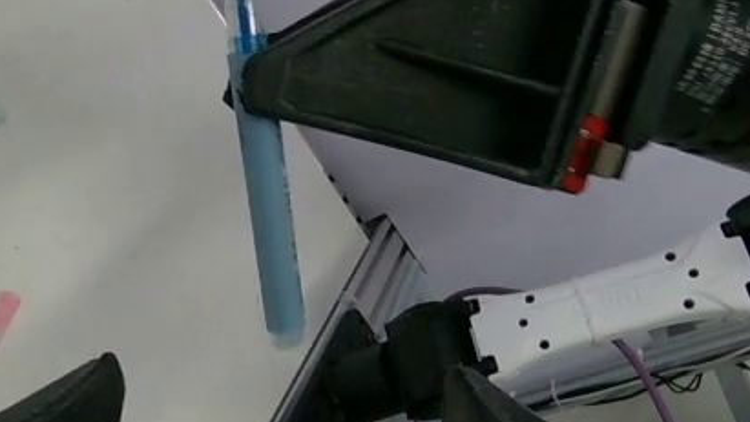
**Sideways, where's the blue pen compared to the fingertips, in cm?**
left by 0.6 centimetres

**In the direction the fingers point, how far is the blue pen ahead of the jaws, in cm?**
5.8 centimetres

